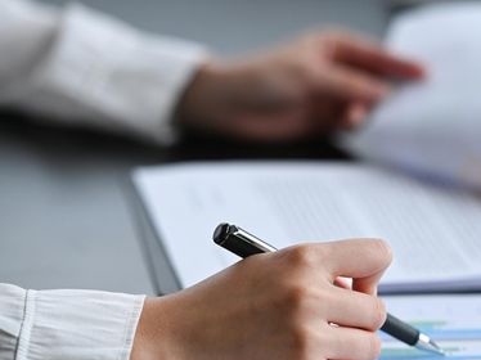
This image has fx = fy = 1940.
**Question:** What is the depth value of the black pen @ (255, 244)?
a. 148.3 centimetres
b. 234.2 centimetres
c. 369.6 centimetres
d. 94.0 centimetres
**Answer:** d

